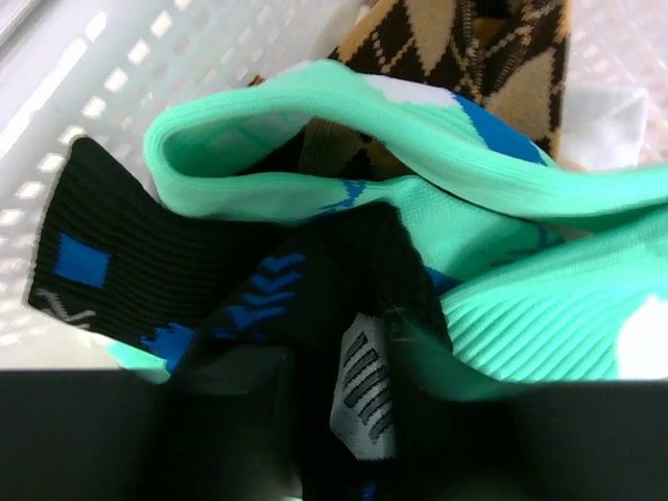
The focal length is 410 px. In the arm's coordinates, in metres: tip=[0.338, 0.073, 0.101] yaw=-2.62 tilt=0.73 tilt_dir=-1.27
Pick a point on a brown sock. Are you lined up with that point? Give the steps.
Brown sock: at (449, 43)
Going straight down, the gripper lands at: (341, 303)
Offset right in the image ≈ 0.045 m
Offset up in the image ≈ 0.096 m
Image right, in the arm's axes = (cos(yaw), sin(yaw)) = (cos(-2.62), sin(-2.62)) = (-0.867, -0.498)
Image up, in the arm's axes = (-sin(yaw), cos(yaw)) = (0.498, -0.867)
Move = offset right · image right + offset up · image up = 0.045 · (-0.867, -0.498) + 0.096 · (0.498, -0.867) = (0.009, -0.106) m
New position = tip + move = (0.338, 0.073) + (0.009, -0.106) = (0.347, -0.033) m
Length of the move = √(0.009² + (-0.106)²) = 0.106 m
Lined up (within 0.02 m)? 0.106 ≥ 0.02, so no
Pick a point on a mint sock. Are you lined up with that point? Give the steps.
Mint sock: at (501, 199)
Going straight down, the gripper lands at: (341, 303)
Offset right in the image ≈ 0.038 m
Offset up in the image ≈ 0.038 m
Image right, in the arm's axes = (cos(yaw), sin(yaw)) = (cos(-2.62), sin(-2.62)) = (-0.867, -0.498)
Image up, in the arm's axes = (-sin(yaw), cos(yaw)) = (0.498, -0.867)
Move = offset right · image right + offset up · image up = 0.038 · (-0.867, -0.498) + 0.038 · (0.498, -0.867) = (-0.014, -0.052) m
New position = tip + move = (0.338, 0.073) + (-0.014, -0.052) = (0.324, 0.021) m
Length of the move = √((-0.014)² + (-0.052)²) = 0.054 m
Lined up (within 0.02 m)? 0.054 ≥ 0.02, so no
